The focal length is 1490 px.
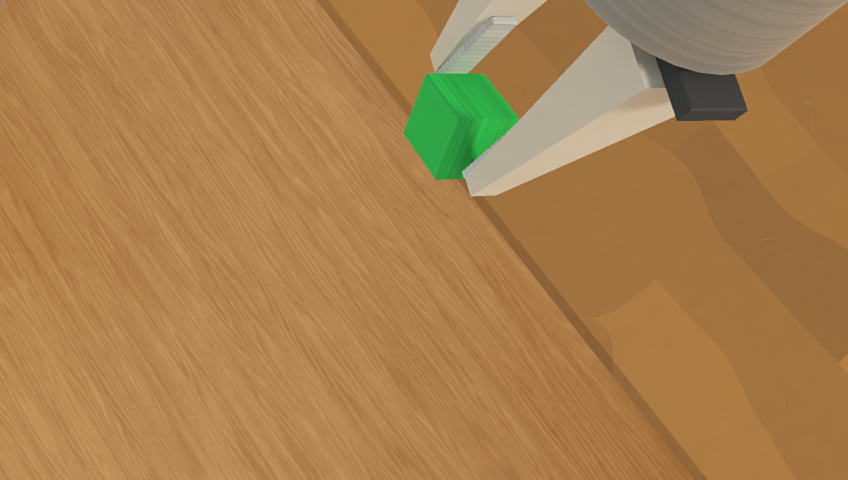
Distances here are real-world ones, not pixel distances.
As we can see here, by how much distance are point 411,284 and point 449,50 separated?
1.14 m

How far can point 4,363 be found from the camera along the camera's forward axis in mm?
1619

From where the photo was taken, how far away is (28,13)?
1.77 m

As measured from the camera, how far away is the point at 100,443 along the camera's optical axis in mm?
1567

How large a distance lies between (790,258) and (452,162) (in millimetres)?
319

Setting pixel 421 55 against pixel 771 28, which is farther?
pixel 421 55

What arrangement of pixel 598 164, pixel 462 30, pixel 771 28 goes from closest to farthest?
pixel 771 28 < pixel 462 30 < pixel 598 164

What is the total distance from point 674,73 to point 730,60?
14 millimetres

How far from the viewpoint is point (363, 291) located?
1573 millimetres

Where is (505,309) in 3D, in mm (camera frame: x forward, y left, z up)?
(1537, -84, -72)

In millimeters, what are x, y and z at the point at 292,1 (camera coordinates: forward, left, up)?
(1712, 151, 275)

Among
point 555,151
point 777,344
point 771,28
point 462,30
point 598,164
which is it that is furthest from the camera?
point 598,164

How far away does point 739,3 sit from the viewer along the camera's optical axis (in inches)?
12.56

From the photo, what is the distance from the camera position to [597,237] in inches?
28.52

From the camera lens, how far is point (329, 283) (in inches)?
62.31

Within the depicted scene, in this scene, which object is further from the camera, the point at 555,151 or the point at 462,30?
the point at 462,30

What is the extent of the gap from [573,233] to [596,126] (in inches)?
13.96

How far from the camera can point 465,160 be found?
0.43 metres

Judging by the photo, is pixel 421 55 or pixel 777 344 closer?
pixel 777 344

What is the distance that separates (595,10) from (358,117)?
1318 millimetres

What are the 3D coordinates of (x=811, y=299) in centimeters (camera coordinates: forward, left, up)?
(69.5, -18.1, -2.8)

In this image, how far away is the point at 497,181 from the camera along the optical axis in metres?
0.42

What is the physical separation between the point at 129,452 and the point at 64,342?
15.0cm
